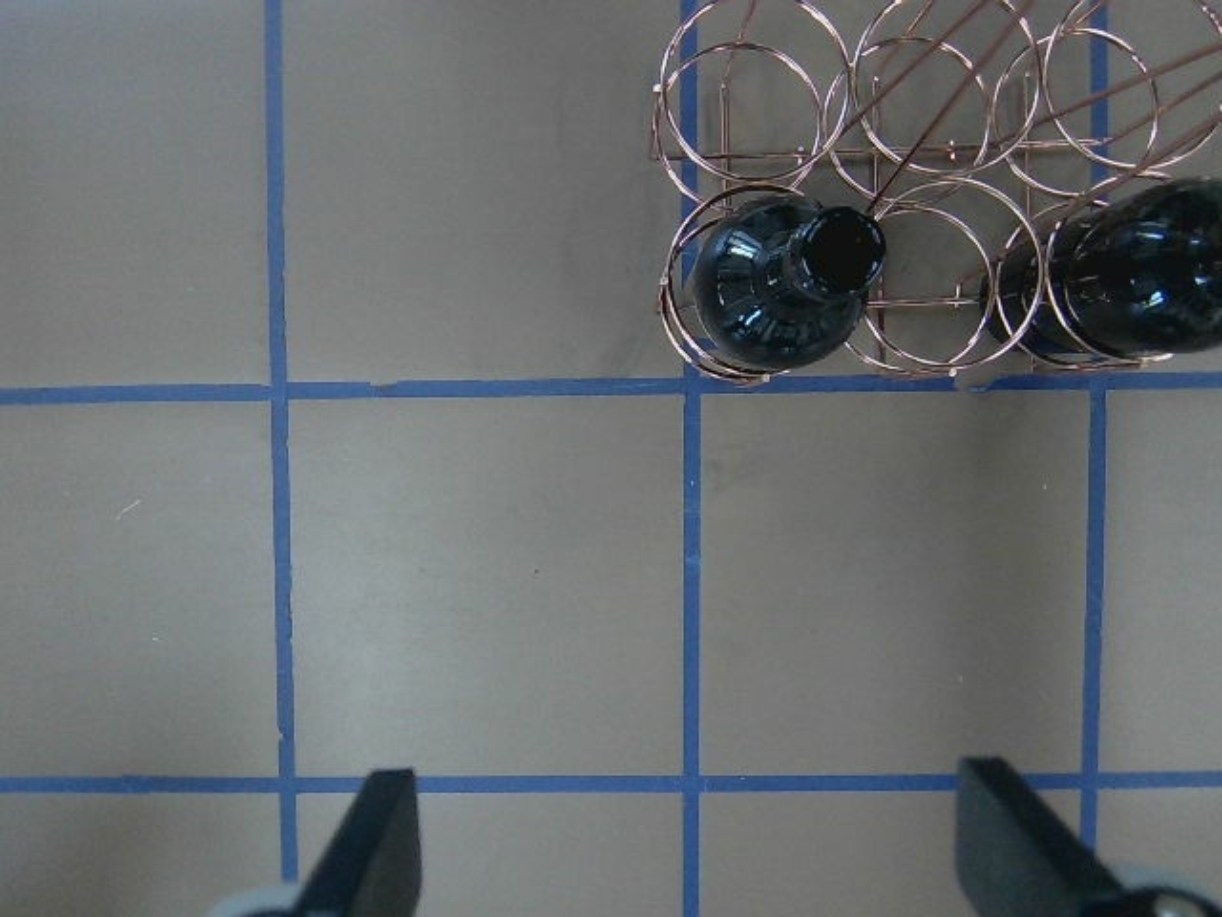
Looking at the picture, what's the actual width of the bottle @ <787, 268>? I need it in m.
0.07 meters.
